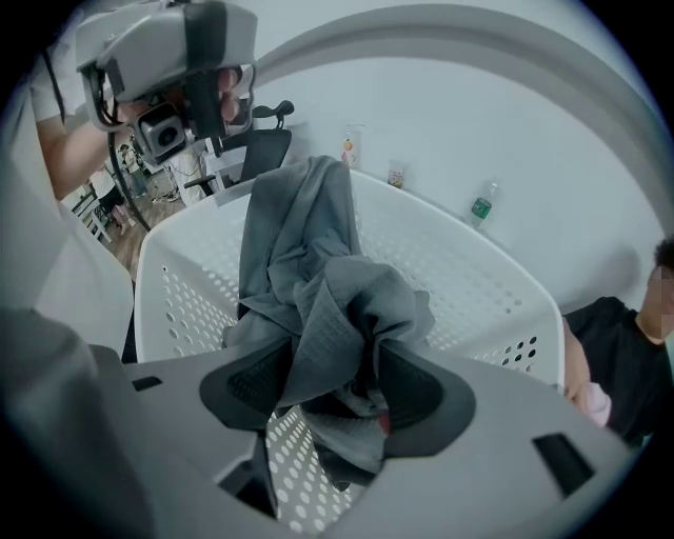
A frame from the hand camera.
1. For my depth test, please say which of the surface at (x=436, y=184) and the surface at (x=466, y=262) is the farther object.
surface at (x=436, y=184)
2. Judging from the image, how far is the surface at (x=421, y=183) from the surface at (x=451, y=185), in mm?
135
3. What depth does the camera see the surface at (x=421, y=183) at, in mm?
627
4. i need the depth for the surface at (x=459, y=200)
I need it in mm.
540
